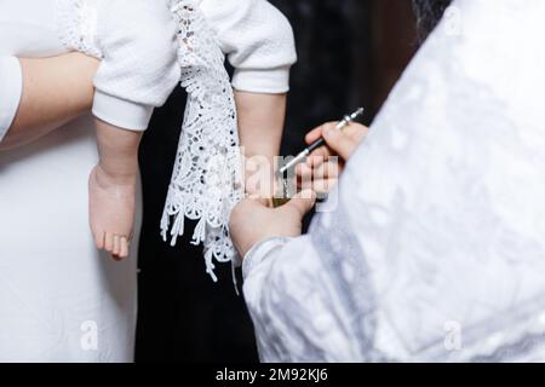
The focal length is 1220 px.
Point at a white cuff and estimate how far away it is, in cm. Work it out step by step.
Pixel: (121, 111)
Endpoints: (93, 103), (148, 121)
Span in the image = sqrt((148 - 93)^2 + (121 - 103)^2) = 58 px
True span ≈ 7.0 cm
Distance = focal length * true span / span in the image = 1220 * 7.0 / 58 = 147.2 cm
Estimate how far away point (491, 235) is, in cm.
115.9
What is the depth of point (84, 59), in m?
1.484
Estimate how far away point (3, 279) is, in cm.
155.8
